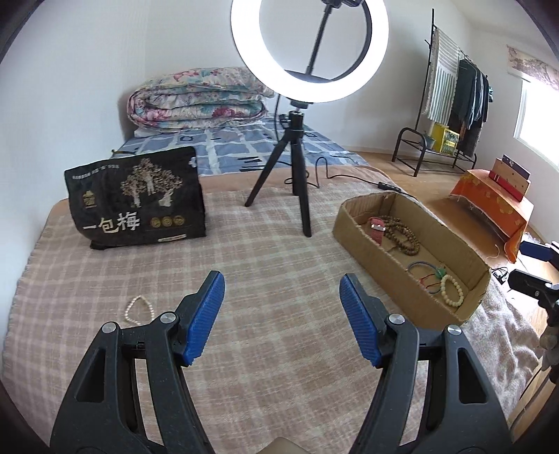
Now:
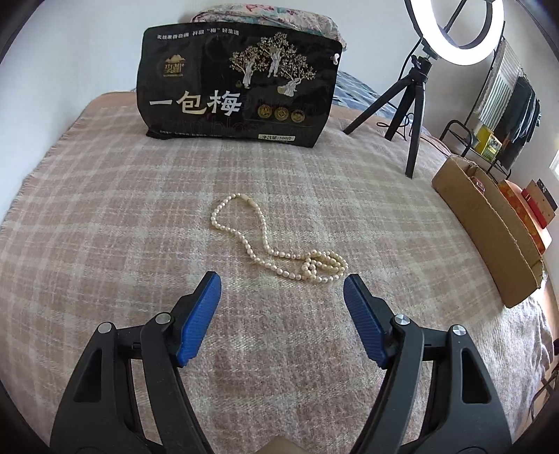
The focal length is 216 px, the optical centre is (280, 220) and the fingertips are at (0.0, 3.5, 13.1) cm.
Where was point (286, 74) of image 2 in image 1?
[161, 189]
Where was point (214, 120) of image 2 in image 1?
[127, 234]
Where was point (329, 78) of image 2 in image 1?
[193, 181]
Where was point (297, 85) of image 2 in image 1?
[171, 195]
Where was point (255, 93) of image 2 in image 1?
[145, 210]
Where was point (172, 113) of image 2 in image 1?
[99, 233]
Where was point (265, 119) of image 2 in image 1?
[158, 228]
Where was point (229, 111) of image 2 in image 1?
[133, 226]
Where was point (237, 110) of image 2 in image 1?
[138, 225]
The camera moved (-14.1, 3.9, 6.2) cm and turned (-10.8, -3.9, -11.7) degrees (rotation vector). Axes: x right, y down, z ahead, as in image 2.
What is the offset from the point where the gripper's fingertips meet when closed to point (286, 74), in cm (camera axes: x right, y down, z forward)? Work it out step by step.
In image 1: (161, 189)
Lens distortion: too large to triangulate
Depth ≈ 20.5 cm
Right of the camera ≈ 0.7 cm
Down from the camera ≈ -16.5 cm
From the fingertips = (right, down, depth) − fingertips = (0.7, -16.5, 20.5) − (0.0, 3.5, 13.1) = (0.7, -20.0, 7.4) cm
Would closing now pinch that exact spot? no
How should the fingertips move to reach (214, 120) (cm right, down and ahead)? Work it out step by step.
In image 1: (127, 234)
Lens distortion: too large to triangulate
Depth ≈ 22.6 cm
Right of the camera ≈ -7.7 cm
Down from the camera ≈ -11.7 cm
From the fingertips = (right, down, depth) − fingertips = (-7.7, -11.7, 22.6) − (0.0, 3.5, 13.1) = (-7.7, -15.2, 9.5) cm
Would closing now pinch that exact spot? no
